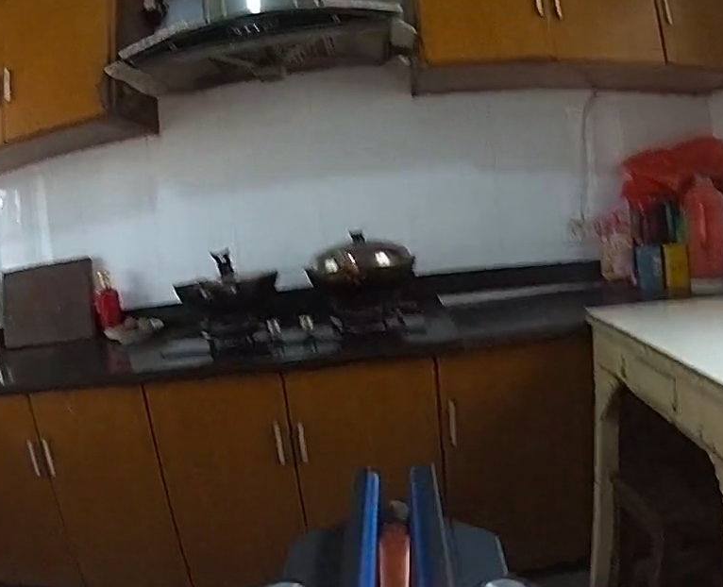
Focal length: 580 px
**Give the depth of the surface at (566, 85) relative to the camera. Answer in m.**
About 1.76 m

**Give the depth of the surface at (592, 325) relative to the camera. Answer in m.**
About 1.30 m

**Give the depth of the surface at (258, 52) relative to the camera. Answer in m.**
About 1.56 m

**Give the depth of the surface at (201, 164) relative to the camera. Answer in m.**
About 1.91 m

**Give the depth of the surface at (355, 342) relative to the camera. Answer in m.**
About 1.46 m

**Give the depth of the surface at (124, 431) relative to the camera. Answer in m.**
About 1.42 m

